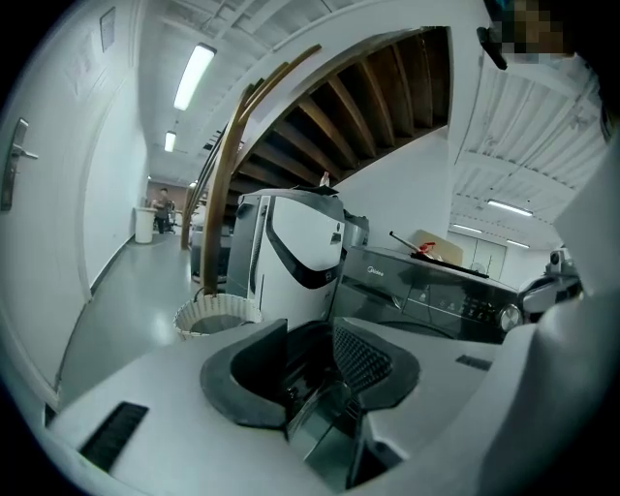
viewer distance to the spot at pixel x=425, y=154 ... 1292 millimetres
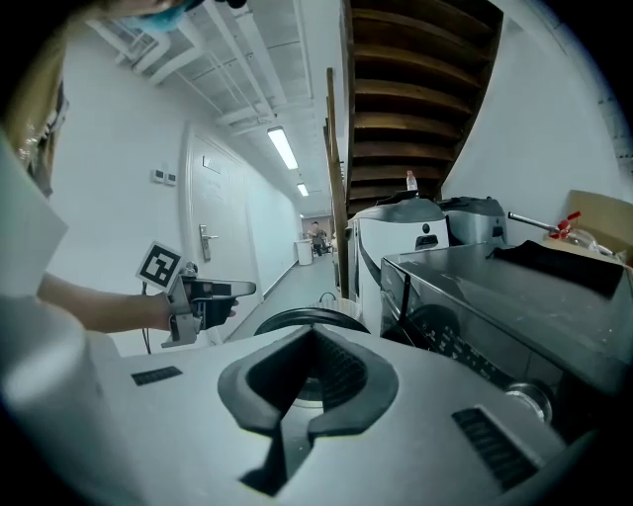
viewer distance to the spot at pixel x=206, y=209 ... 1211 millimetres
